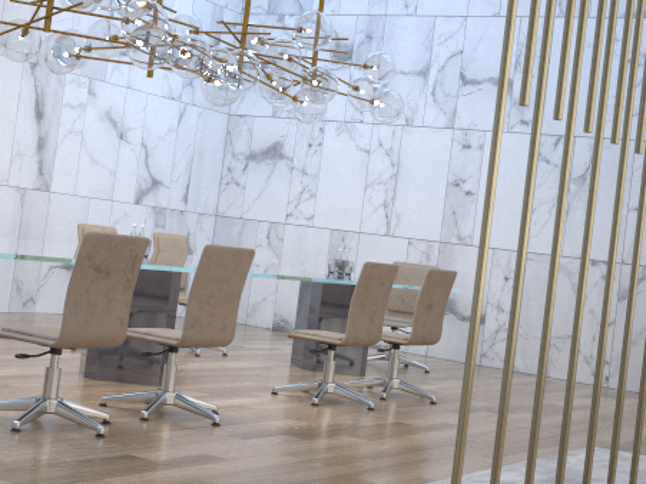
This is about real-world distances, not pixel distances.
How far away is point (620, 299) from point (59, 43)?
22.8 ft

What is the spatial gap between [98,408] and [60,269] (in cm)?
627

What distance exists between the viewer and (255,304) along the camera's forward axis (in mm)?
15109

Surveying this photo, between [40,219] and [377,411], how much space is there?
546 cm

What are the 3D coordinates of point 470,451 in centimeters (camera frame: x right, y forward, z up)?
(84, 738, -119)

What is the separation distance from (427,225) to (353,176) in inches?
43.4

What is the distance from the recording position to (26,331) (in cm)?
625

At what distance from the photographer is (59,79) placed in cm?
1281

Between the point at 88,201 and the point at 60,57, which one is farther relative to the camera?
the point at 88,201

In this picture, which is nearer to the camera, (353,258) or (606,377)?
(606,377)

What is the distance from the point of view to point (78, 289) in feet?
20.0

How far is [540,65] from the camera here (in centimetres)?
319

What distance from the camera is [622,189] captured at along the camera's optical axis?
381cm

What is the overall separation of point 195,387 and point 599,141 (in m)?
5.44

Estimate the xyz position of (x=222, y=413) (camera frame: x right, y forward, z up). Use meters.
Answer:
(-0.60, 7.58, -1.02)

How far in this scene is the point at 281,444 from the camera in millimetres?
6725

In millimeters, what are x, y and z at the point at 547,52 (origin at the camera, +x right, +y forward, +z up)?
(558, 3185, 474)

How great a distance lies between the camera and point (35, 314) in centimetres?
1276

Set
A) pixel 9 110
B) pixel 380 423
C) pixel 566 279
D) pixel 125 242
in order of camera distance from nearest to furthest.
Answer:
pixel 125 242 → pixel 380 423 → pixel 9 110 → pixel 566 279

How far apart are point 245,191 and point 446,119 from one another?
271cm

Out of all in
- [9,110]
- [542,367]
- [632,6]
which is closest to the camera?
[542,367]

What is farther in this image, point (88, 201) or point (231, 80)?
point (88, 201)

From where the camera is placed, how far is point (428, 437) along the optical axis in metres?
7.73
